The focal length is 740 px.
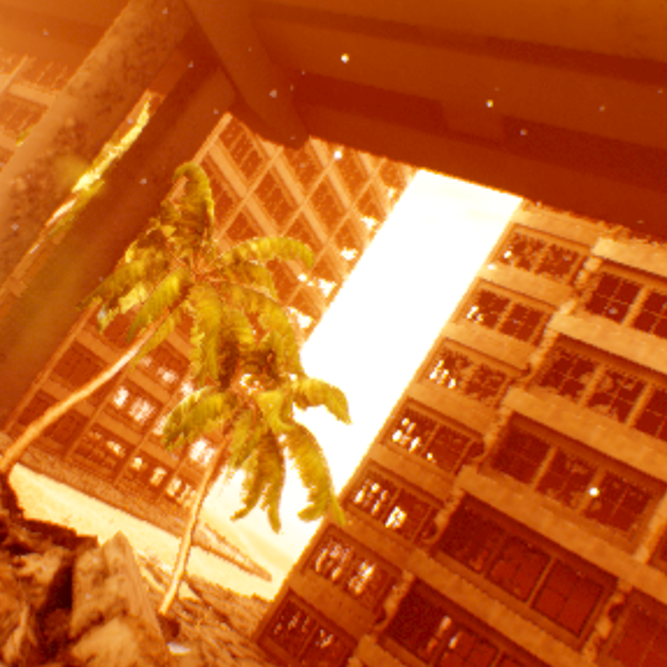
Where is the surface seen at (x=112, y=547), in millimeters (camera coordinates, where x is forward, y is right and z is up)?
(11297, -3495, -3321)

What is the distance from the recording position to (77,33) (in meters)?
29.0

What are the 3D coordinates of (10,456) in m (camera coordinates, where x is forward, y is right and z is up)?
(20.71, -9.58, -3.63)

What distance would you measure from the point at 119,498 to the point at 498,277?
73.3 ft

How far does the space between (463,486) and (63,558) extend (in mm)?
15697

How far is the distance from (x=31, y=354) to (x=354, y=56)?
1176 centimetres

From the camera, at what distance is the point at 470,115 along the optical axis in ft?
65.9

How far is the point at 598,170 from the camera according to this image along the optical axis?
63.8ft

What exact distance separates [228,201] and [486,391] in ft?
60.9

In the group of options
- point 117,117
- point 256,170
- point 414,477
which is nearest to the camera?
point 117,117

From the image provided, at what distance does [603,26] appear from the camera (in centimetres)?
1499

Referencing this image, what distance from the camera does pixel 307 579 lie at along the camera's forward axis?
1176 inches

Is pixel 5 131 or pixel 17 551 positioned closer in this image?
pixel 17 551

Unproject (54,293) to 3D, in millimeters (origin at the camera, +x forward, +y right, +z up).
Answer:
(19030, -7596, 1078)

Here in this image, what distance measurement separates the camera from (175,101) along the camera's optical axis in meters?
20.5

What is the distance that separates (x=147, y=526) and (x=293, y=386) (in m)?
22.0

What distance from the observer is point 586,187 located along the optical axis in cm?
1998

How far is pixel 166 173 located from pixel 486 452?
13225mm

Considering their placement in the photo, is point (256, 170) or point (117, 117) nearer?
point (117, 117)

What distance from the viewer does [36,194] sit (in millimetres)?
17189

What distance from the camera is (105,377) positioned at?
2064 cm

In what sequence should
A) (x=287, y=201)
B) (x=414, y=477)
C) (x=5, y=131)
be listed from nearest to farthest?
(x=414, y=477)
(x=5, y=131)
(x=287, y=201)

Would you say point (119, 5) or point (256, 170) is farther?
point (256, 170)
